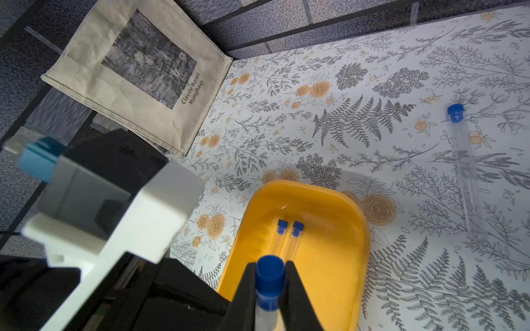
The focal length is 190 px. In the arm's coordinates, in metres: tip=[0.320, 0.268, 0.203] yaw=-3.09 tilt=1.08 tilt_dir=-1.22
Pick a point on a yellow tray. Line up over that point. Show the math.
Yellow tray: pixel (332, 254)
Spot straight below the gripper: (340, 282)
Error right in the picture ≈ -0.004 m
Error up in the picture ≈ 0.030 m
Picture right, in the arm's axes = (cos(yaw), sin(yaw)) = (cos(-3.09), sin(-3.09)) = (-0.999, -0.052)
Picture up, in the arm's axes = (-sin(yaw), cos(yaw)) = (0.052, -0.999)
Move = error right * picture right + error up * picture up = -0.004 * (-0.999, -0.052) + 0.030 * (0.052, -0.999) = (0.006, -0.030) m
New position = tip + move = (0.320, 0.268) + (0.006, -0.030) = (0.326, 0.238) m
Distance to move = sqrt(0.006^2 + (-0.030)^2) = 0.031 m
Lined up already (within 0.02 m)? 0.031 >= 0.02, so no
